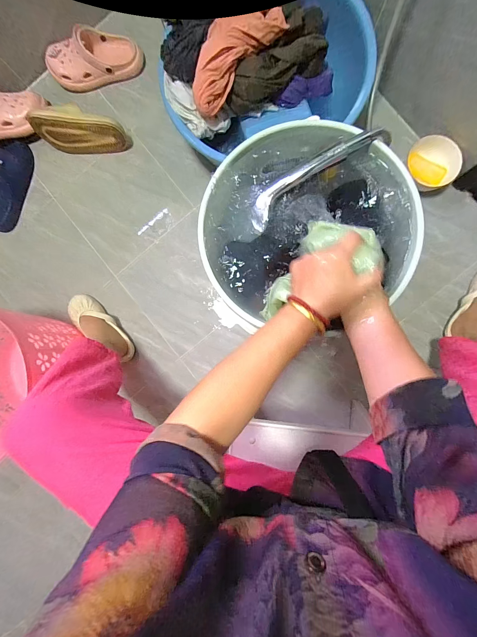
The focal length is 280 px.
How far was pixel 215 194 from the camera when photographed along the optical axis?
45.3 centimetres

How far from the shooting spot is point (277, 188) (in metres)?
0.457

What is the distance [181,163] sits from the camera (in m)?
0.835

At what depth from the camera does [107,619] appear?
14.7cm

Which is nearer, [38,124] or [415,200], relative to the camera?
[415,200]

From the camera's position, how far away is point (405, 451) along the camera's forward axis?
26.2 cm

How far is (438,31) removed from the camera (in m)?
0.575

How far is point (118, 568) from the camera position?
168 mm

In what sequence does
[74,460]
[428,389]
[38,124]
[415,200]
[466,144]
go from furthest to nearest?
1. [38,124]
2. [466,144]
3. [415,200]
4. [74,460]
5. [428,389]

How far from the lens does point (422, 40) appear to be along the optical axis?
0.609 metres

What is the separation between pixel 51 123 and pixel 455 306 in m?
1.196

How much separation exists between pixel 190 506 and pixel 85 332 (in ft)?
2.250

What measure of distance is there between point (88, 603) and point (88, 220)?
0.911 m

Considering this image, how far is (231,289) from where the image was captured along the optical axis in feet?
1.472

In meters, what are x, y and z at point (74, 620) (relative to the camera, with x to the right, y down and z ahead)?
(-0.086, 0.159, 0.145)

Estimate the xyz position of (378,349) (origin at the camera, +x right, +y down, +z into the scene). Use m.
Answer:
(0.165, 0.036, 0.324)

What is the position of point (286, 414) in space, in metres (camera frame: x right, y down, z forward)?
(0.133, 0.268, 0.769)

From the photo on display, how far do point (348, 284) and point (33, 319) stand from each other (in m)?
0.691

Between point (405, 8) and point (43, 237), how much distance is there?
108.1 cm

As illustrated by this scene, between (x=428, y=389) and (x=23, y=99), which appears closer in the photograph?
(x=428, y=389)

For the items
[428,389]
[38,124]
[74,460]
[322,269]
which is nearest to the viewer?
[428,389]

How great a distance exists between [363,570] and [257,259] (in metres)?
0.387

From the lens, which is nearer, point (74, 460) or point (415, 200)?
point (74, 460)
